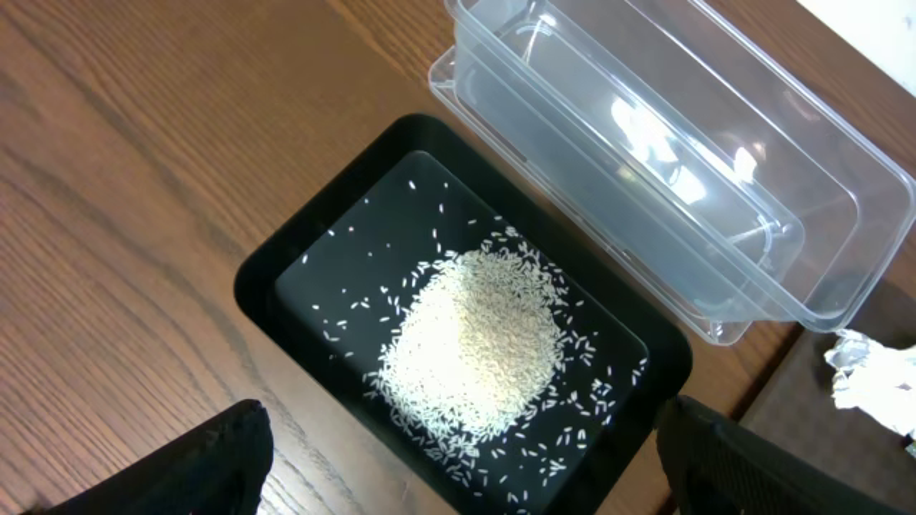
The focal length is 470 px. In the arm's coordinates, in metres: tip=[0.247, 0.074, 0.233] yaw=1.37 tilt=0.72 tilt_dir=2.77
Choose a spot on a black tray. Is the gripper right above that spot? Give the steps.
Black tray: pixel (367, 200)
Going straight down, the gripper lands at: (408, 390)
Offset right in the picture ≈ -0.037 m
Offset up in the picture ≈ 0.138 m
Picture right, in the arm's axes = (cos(yaw), sin(yaw)) = (cos(1.37), sin(1.37)) = (0.199, 0.980)
Picture up, in the arm's axes = (-sin(yaw), cos(yaw)) = (-0.980, 0.199)
Move = offset right × picture right + offset up × picture up = -0.037 × (0.199, 0.980) + 0.138 × (-0.980, 0.199) = (-0.143, -0.009) m
New position = tip + move = (0.247, 0.074) + (-0.143, -0.009) = (0.104, 0.065) m
Length of the move = √((-0.143)² + (-0.009)²) = 0.143 m
Lined up (within 0.02 m)? 0.143 ≥ 0.02, so no
